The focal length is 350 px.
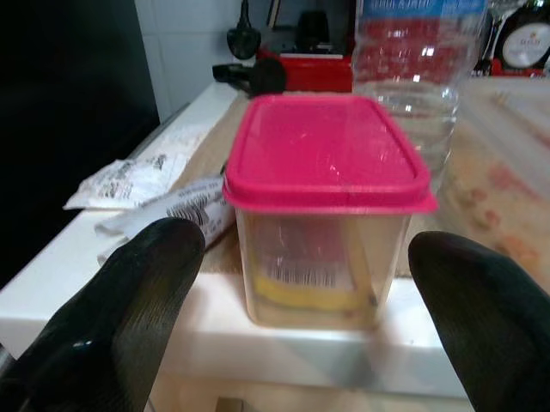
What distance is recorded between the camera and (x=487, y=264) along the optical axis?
7.2cm

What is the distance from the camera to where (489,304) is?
0.067m

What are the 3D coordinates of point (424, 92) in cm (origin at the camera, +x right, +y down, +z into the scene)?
(7.2, -5.7, 17.0)

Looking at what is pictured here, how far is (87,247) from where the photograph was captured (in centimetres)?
19.2

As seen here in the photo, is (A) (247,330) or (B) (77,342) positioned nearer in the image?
(B) (77,342)

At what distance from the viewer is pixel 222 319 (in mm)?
150

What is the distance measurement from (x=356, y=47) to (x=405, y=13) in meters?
0.034

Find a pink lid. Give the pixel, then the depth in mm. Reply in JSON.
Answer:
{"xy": [326, 172], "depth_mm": 113}

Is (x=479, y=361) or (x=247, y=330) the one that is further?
(x=247, y=330)

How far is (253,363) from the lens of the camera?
0.144m

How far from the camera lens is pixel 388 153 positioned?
125 millimetres

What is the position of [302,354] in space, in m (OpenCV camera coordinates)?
(0.010, 0.058, 0.140)

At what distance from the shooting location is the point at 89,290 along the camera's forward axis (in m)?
0.064

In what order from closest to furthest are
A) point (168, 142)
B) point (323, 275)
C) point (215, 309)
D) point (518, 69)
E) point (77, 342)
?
point (77, 342), point (323, 275), point (215, 309), point (168, 142), point (518, 69)

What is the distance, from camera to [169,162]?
0.274m

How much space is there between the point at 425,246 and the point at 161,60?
57.8cm

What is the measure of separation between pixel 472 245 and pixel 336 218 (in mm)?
40

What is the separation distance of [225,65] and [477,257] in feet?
1.437
